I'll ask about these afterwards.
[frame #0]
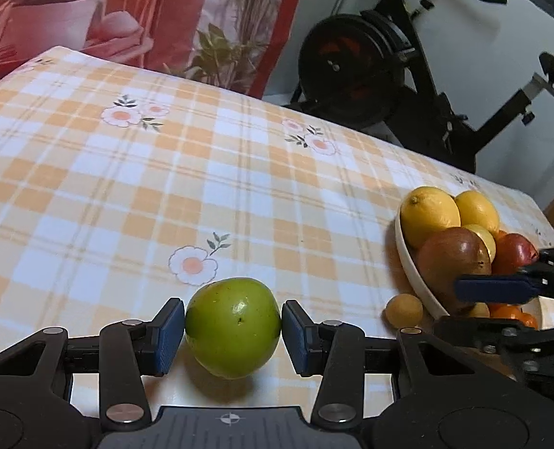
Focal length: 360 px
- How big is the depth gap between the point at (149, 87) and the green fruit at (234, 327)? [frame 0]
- 22.1 cm
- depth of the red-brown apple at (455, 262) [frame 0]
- 23.0 cm
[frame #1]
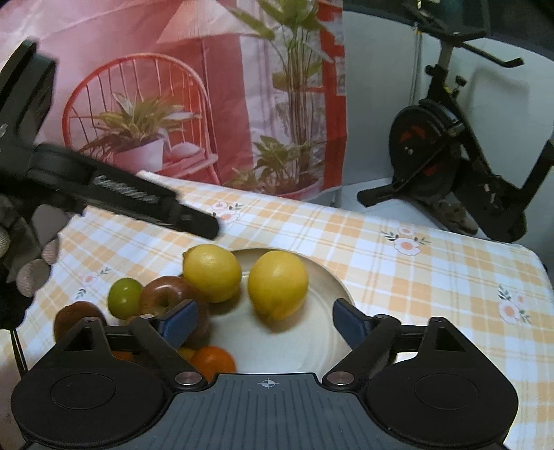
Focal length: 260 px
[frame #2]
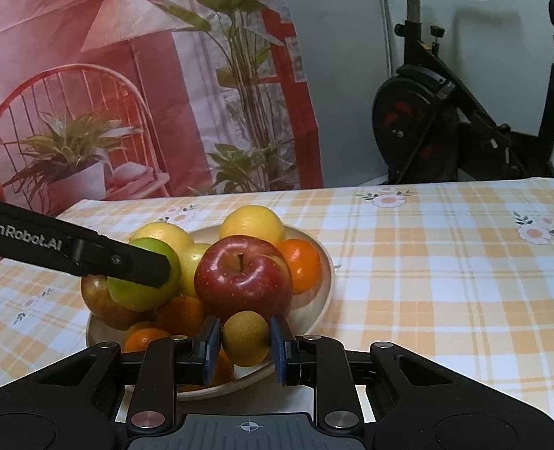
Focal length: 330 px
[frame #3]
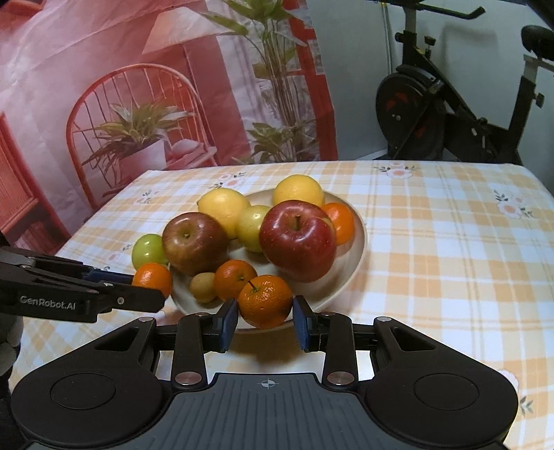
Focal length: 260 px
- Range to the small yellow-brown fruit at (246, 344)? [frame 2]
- 12.8 cm
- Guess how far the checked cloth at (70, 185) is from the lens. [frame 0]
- 22.3 cm
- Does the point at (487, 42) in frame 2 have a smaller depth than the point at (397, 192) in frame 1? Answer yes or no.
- Yes
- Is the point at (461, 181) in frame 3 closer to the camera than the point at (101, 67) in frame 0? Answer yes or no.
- Yes
